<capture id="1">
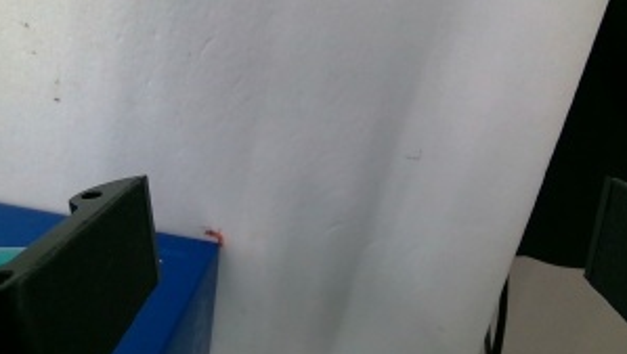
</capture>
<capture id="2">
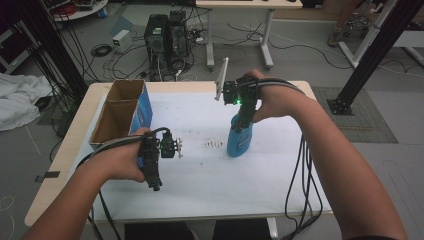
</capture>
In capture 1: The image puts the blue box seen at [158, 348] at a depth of 15.4 centimetres.
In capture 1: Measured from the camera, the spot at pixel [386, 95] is 19.5 centimetres away.
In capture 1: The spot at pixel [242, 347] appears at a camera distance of 24.5 centimetres.
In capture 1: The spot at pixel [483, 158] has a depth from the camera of 20.2 centimetres.
